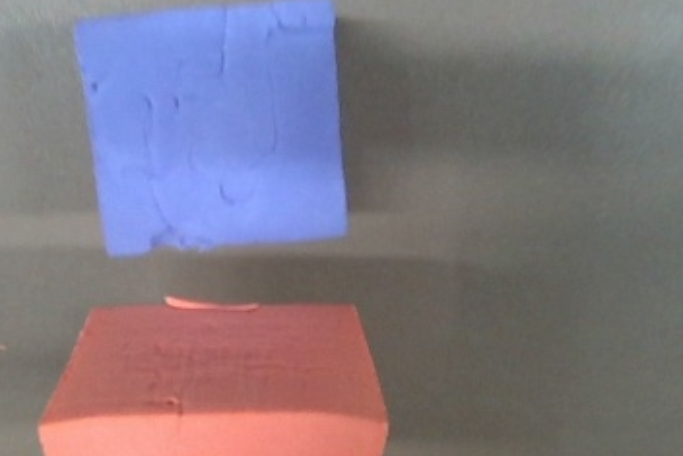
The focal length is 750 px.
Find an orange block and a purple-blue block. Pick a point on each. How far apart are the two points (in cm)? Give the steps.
Orange block: at (214, 437), depth ≈ 12.9 cm
Purple-blue block: at (214, 97), depth ≈ 18.3 cm
Gap across the image ≈ 6.8 cm
Depth gap = 18.3 - 12.9 = 5.4 cm
Distance = √(gap across the image² + depth gap²) = √(6.8² + 5.4²) = 8.7 cm
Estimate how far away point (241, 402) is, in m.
0.132
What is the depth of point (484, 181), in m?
0.249
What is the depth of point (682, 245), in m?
0.256
